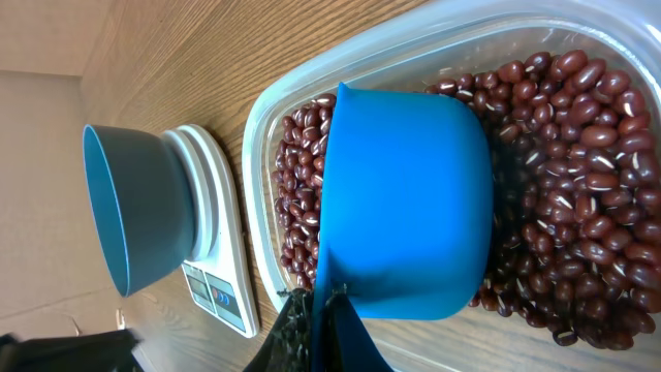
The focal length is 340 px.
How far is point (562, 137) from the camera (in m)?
0.095
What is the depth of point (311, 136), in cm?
13.3
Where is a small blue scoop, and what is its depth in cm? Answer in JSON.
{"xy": [407, 200], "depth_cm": 9.2}
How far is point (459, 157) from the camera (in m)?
0.097
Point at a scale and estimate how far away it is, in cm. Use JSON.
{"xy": [214, 268], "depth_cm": 34.5}
